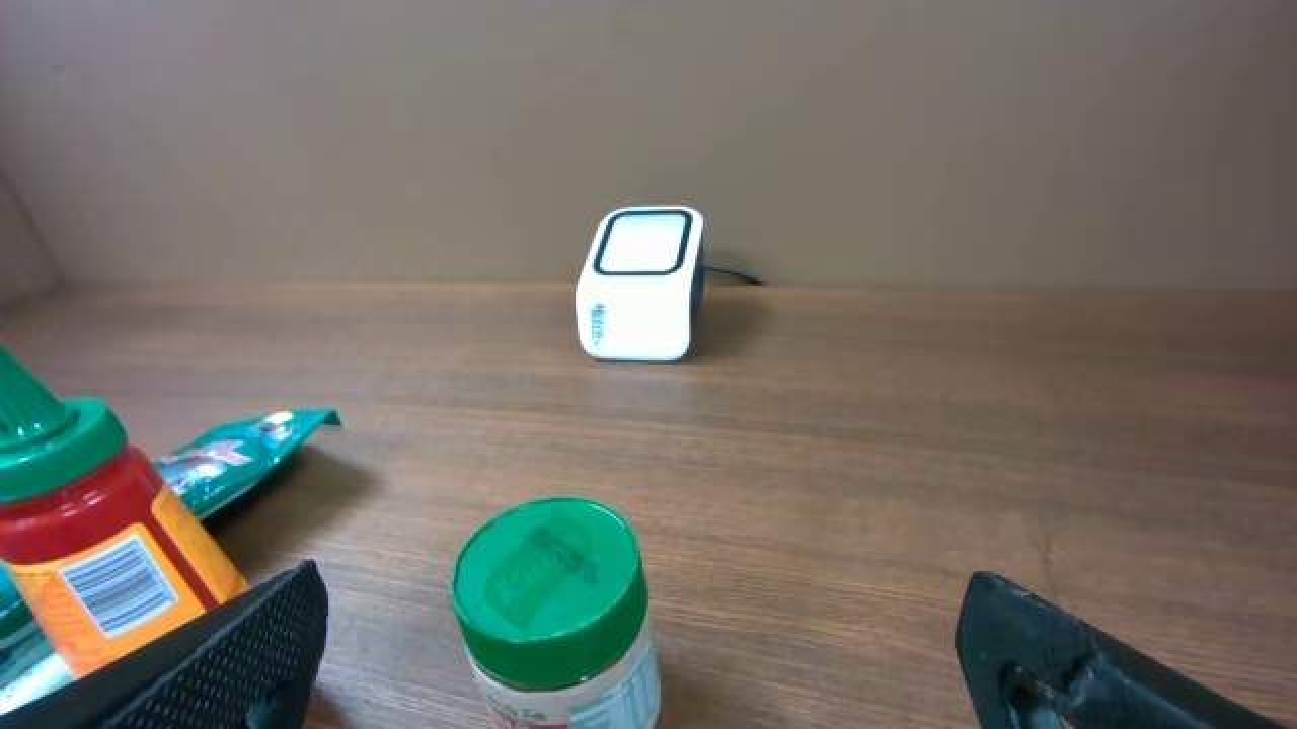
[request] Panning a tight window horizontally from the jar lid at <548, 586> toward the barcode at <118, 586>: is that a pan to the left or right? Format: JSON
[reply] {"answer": "left"}
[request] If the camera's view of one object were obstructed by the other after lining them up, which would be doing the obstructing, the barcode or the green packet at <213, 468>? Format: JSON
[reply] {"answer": "the barcode"}
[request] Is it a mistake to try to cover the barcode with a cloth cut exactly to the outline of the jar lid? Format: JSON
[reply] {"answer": "no"}
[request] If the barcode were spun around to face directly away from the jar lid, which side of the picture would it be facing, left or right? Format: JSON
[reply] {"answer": "left"}
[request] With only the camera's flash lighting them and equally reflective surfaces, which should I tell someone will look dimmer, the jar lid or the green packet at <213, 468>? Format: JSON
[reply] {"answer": "the green packet"}
